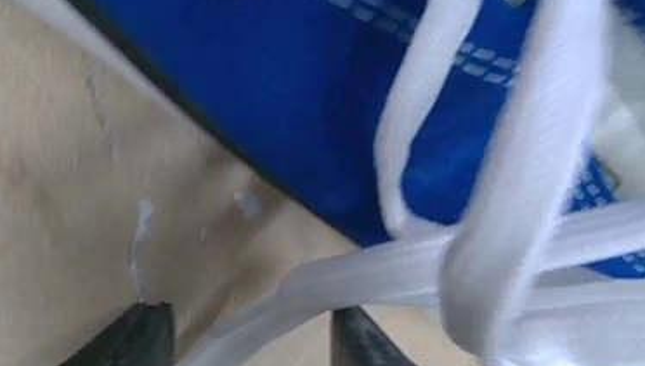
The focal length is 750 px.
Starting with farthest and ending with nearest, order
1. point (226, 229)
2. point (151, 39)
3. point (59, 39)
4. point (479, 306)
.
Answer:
1. point (226, 229)
2. point (59, 39)
3. point (151, 39)
4. point (479, 306)

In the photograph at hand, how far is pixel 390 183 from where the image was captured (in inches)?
4.69

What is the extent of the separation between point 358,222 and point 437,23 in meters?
0.04

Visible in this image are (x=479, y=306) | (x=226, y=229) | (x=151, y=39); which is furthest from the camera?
(x=226, y=229)

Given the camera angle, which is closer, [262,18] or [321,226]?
[262,18]

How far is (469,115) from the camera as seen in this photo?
4.88 inches

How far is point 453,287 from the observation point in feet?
0.28

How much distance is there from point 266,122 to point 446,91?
0.03m

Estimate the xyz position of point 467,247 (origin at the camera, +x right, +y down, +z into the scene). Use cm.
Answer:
(1.6, 0.7, 8.3)

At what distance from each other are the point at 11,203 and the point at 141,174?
2.4 cm

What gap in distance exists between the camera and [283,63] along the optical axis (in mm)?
112

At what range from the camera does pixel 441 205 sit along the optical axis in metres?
0.13

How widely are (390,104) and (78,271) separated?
0.07 metres

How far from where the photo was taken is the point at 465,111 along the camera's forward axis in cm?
12.3

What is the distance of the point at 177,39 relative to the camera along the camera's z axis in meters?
0.11

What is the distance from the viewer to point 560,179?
80mm

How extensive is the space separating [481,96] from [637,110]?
0.100 ft

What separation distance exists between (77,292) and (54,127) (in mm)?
33

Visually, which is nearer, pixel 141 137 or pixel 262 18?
pixel 262 18

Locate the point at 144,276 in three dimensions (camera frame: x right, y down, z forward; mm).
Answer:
(-35, 19, 147)

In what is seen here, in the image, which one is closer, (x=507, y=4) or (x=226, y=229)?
(x=507, y=4)

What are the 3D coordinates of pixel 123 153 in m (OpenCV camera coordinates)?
(-0.037, -0.005, 0.137)

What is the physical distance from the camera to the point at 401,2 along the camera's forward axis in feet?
0.36
